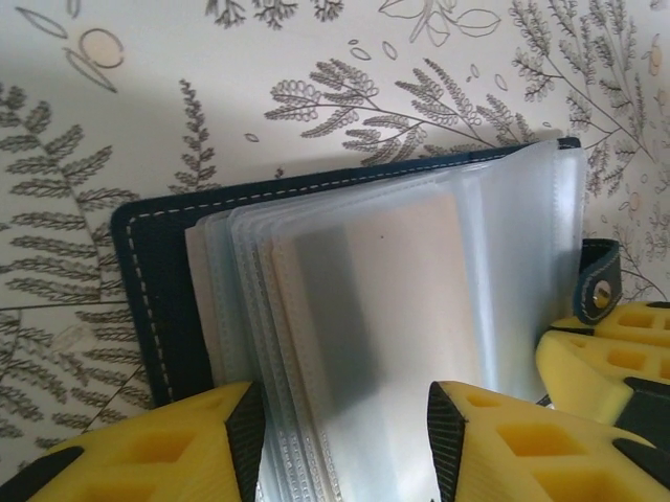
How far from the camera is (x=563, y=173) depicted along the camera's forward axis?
0.150 metres

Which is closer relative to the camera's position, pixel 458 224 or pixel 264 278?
pixel 264 278

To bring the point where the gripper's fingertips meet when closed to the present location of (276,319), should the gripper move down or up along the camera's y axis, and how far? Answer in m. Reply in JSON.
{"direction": "up", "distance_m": 0.019}

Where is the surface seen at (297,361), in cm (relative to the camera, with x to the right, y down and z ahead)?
(-1.0, 2.6, 9.6)

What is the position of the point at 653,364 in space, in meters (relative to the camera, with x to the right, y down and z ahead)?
(0.094, 0.034, 0.121)

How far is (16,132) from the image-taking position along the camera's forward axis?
0.243 ft

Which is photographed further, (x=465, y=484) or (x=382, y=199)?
(x=382, y=199)

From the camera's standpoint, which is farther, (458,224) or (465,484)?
(458,224)

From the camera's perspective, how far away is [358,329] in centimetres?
10.4

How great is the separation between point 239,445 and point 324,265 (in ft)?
0.137

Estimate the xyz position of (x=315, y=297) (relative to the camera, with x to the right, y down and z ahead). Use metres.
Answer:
(-0.005, 0.011, 0.096)

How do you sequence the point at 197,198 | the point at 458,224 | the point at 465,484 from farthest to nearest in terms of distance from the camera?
the point at 458,224 → the point at 197,198 → the point at 465,484

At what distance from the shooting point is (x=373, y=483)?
0.382 feet

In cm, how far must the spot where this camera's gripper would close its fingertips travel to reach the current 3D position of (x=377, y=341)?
2.0

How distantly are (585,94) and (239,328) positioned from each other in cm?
16.5

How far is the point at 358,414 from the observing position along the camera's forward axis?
108mm

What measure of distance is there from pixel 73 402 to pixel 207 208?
48mm

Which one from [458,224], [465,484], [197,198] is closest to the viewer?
[465,484]

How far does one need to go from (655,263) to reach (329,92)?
0.202m

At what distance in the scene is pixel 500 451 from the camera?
6.1 centimetres

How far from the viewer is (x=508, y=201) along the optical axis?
13.3 cm

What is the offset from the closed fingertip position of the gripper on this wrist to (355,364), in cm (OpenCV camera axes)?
(0.3, -0.5, 1.1)

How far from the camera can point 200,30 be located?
88mm

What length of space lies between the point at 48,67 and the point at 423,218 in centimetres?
9.0

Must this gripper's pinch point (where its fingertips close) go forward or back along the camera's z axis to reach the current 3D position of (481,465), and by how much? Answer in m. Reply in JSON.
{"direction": "back", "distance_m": 0.032}

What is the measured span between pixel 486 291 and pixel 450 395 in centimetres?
6.1

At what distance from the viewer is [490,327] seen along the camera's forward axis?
5.39 inches
